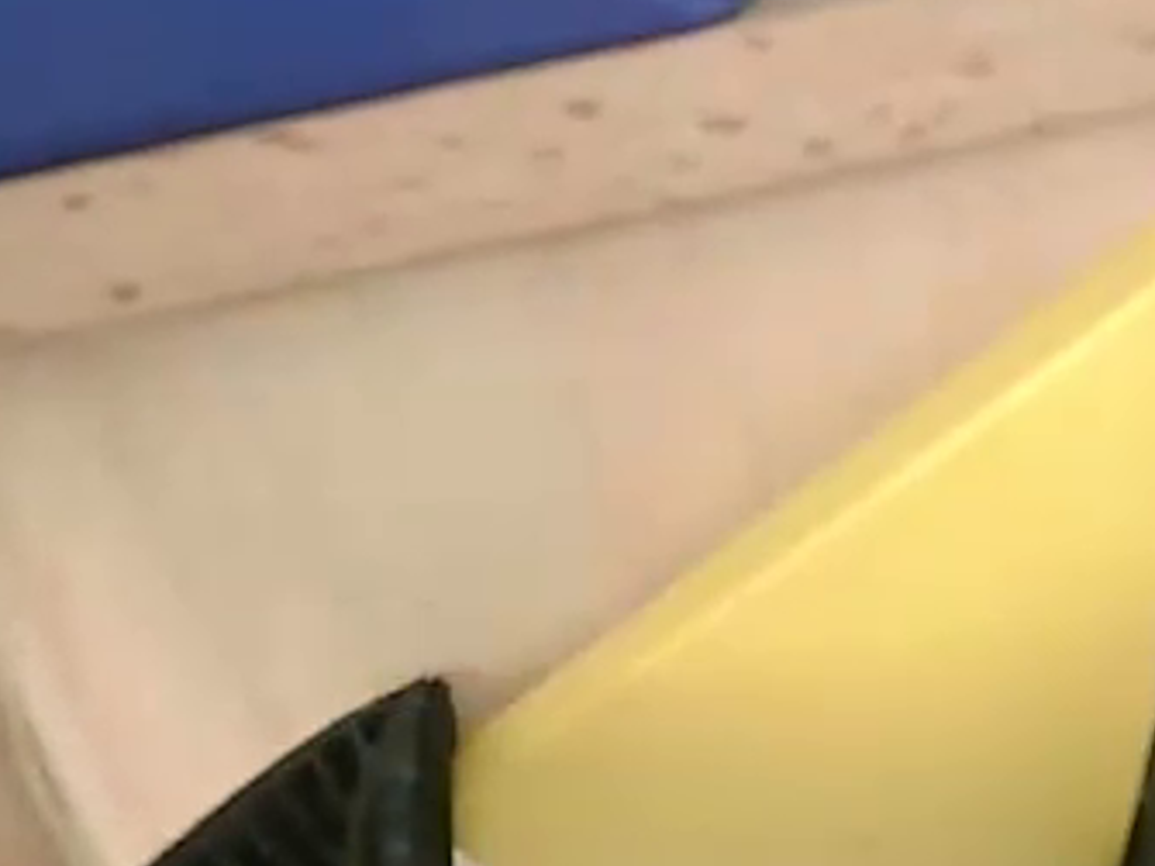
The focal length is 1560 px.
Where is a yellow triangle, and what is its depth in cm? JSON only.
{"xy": [815, 805], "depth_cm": 11.7}
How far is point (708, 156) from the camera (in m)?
0.107
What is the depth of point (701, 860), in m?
0.119
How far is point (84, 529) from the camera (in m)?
0.128
